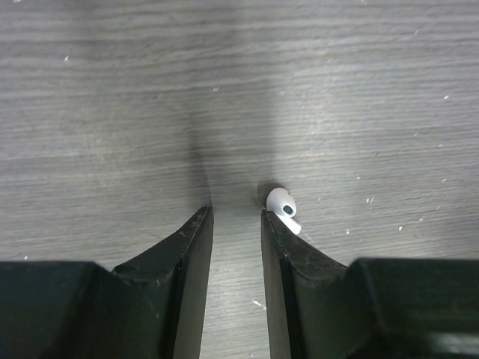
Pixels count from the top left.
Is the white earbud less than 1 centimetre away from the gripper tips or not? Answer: no
